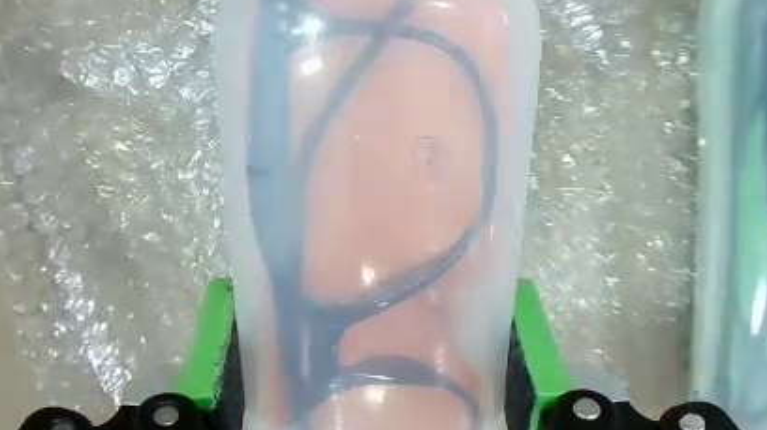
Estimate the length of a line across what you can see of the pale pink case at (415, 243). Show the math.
True size ≈ 6.0 cm
Edge pixels: (229, 254), (520, 238)
Size in the image = √((520 − 229)² + (254 − 238)²) = 291 px
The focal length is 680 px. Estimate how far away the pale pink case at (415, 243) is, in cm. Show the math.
Distance from the camera = focal length × true size ÷ size in the image = 680 × 6.0 ÷ 291 = 14.0 cm
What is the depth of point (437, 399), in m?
0.139
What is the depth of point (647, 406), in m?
0.224
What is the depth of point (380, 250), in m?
0.132
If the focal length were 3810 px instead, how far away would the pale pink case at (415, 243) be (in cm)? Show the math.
Distance from the camera = focal length × true size ÷ size in the image = 3810 × 6.0 ÷ 291 = 78.6 cm
